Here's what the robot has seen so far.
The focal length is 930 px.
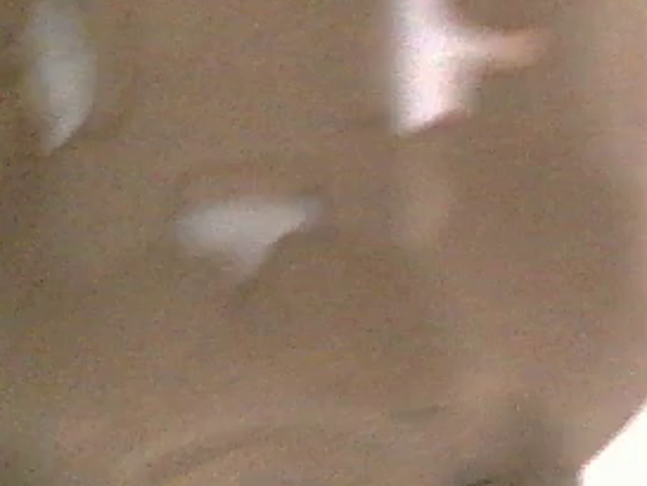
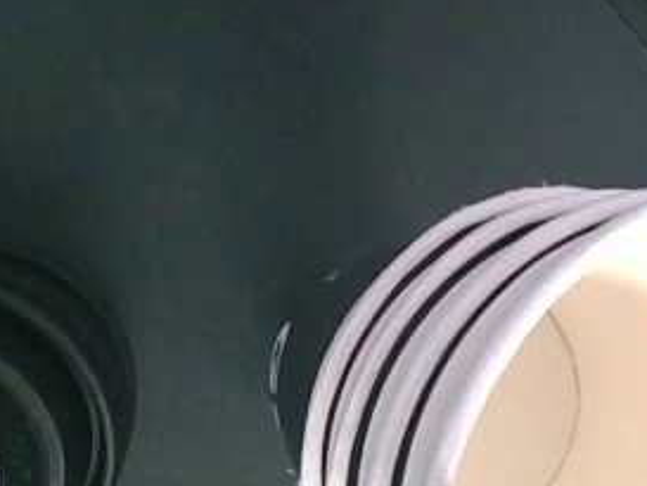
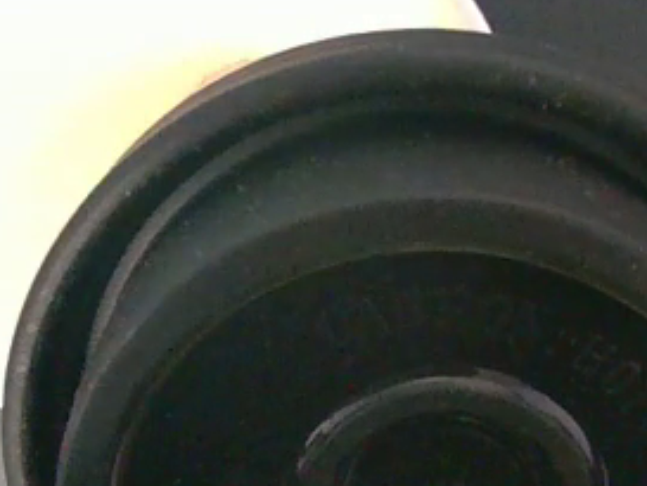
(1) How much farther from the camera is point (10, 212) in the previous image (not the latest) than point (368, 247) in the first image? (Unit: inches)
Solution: 5.2 inches
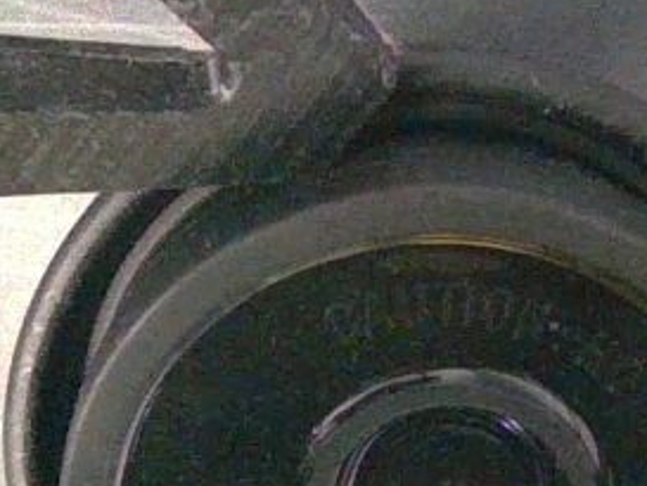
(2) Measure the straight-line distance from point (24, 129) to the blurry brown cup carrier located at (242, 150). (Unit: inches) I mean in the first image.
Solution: about 1.2 inches
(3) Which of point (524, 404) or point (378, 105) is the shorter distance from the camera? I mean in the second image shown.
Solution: point (524, 404)
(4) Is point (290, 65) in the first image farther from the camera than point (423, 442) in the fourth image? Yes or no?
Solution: yes
